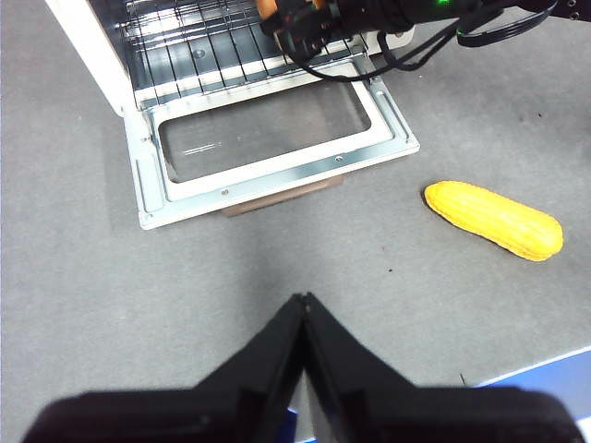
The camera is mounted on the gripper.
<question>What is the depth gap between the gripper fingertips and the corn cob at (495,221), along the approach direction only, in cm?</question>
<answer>27.7</answer>
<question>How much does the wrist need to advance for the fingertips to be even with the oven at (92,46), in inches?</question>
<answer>13.0</answer>
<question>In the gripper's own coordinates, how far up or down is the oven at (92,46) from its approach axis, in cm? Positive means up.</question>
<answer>8.7</answer>
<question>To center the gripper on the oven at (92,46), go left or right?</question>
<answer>left</answer>
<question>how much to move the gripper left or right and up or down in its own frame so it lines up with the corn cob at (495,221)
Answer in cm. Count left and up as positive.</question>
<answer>(-18.6, -7.1)</answer>
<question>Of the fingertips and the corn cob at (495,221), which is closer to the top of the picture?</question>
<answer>the corn cob at (495,221)</answer>
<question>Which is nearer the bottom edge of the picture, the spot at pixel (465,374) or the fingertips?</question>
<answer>the spot at pixel (465,374)</answer>
